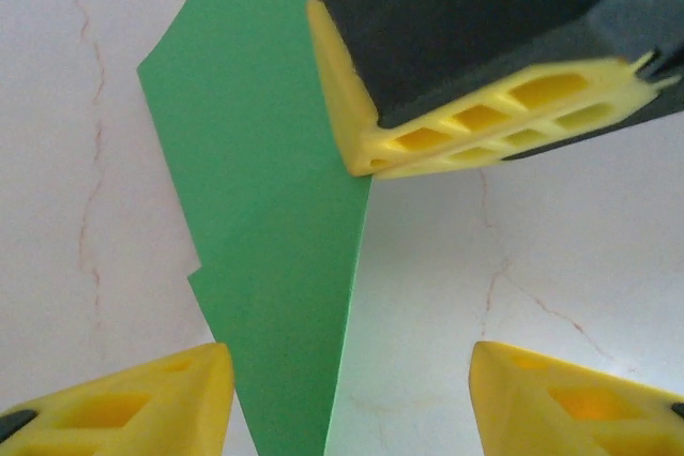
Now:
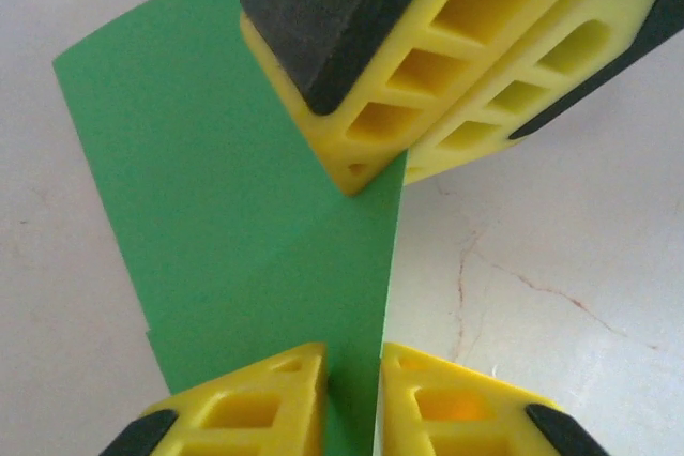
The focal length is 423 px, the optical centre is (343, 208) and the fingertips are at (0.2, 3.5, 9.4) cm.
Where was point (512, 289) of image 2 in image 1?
[528, 308]
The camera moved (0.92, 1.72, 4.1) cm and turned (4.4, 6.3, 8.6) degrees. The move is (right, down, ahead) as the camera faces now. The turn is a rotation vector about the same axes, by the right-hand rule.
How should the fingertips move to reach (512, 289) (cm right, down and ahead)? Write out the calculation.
In image 1: (528, 308)
Lens distortion: small
Corrected for the turn = (528, 308) rotated by (-4.4, -6.3, -8.6) degrees = (493, 313)
Disparity in y = 313 - 289 = 24 px
Pixels from centre = 313 - 208 = 105 px
Depth = (focal length * move down - pixels from centre * move ahead) / disparity = (423 * 1.72 - 105 * 4.1) / 24 = (727.56 - 430.5) / 24 = 297.06 / 24 = 12.4 cm
Right of the camera = (x - centre x) * depth / focal length = (512 - 343) * 12.4 / 423 = 5.0 cm
Down from the camera = (y - centre y) * depth / focal length = (289 - 208) * 12.4 / 423 = 2.4 cm
From the fingertips = (right, down, depth) - fingertips = (5.0, 2.4, 12.4) - (0.2, 3.5, 9.4) = (4.8, -1.1, 3.0) cm
Would closing now pinch that exact spot? no
